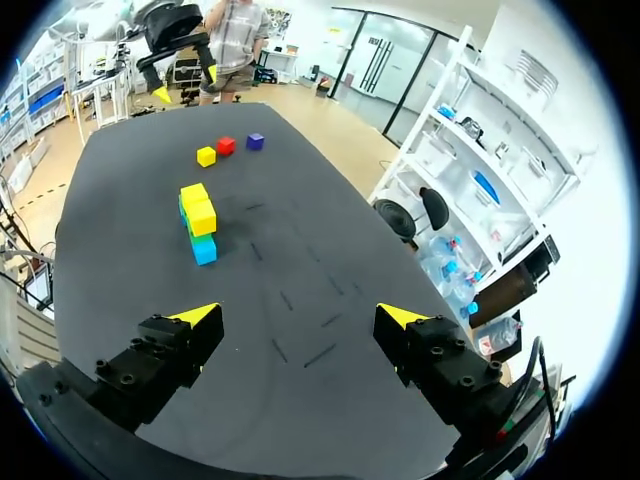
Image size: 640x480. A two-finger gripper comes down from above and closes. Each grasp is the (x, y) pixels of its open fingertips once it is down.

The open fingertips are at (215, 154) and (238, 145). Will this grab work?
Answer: Yes

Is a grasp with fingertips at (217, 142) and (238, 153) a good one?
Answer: Yes

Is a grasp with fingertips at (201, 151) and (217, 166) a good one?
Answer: Yes

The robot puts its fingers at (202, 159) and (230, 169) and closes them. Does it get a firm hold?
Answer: No

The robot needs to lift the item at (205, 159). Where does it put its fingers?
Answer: [[193, 155], [220, 163]]

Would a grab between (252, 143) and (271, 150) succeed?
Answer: No

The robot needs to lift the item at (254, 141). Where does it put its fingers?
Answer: [[242, 142], [266, 145]]

